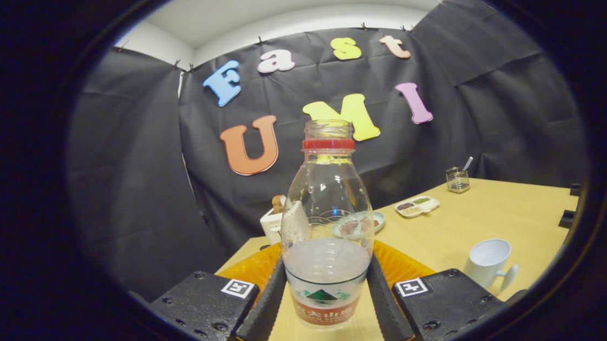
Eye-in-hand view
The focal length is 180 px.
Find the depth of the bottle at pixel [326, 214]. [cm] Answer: approximately 9.1 centimeters
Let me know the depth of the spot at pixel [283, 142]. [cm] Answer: approximately 86.8 centimeters
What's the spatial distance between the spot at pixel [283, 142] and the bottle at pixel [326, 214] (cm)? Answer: approximately 80.7 centimeters
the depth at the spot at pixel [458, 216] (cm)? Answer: approximately 38.0 centimeters
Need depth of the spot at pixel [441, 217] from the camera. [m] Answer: approximately 0.429 meters
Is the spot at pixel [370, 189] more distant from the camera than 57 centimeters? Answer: yes
